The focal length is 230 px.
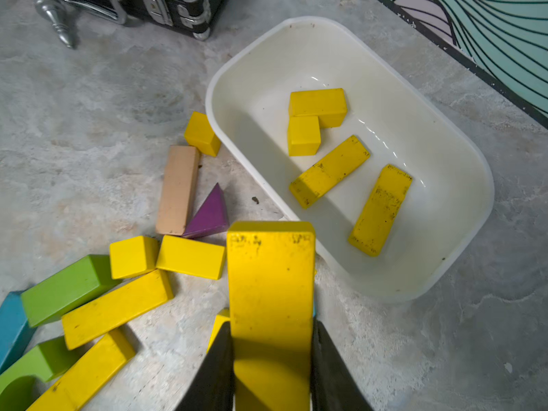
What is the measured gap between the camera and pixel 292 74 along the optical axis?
11.23 inches

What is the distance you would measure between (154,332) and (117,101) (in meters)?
0.241

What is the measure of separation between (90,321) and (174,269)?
0.081 metres

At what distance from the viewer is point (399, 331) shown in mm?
234

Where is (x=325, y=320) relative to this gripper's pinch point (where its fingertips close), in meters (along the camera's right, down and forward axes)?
(0.053, 0.056, 0.135)

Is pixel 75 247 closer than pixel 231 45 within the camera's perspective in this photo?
Yes

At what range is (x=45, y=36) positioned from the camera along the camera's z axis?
28.0 centimetres

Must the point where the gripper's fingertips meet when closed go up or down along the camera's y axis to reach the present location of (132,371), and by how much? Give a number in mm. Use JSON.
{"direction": "down", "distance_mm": 91}

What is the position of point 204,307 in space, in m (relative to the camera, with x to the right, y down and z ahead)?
(-0.068, 0.092, 0.225)

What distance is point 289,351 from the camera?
0.292 ft

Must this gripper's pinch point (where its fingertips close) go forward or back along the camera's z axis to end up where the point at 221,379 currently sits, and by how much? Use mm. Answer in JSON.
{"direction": "back", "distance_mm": 26}

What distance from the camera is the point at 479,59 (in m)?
0.327

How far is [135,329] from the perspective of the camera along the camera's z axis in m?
0.216

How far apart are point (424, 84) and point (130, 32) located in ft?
1.261

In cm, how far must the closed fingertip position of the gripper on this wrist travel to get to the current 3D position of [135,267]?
16.3

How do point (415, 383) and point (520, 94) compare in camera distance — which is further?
point (520, 94)

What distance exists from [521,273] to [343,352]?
0.700 feet

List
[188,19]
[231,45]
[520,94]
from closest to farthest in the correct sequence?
[188,19], [231,45], [520,94]

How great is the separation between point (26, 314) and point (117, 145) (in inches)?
6.46

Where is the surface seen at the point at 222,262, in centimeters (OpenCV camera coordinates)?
(-5.0, 5.2, 22.3)

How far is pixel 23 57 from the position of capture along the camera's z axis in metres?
0.271

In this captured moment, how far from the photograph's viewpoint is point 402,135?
249 millimetres

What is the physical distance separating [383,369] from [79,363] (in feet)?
0.894

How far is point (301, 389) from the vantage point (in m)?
0.090

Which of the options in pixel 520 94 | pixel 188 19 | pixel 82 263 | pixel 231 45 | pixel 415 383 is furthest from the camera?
pixel 520 94

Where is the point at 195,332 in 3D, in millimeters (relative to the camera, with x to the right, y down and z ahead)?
(-75, 113, 219)

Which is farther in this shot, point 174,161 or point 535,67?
point 535,67
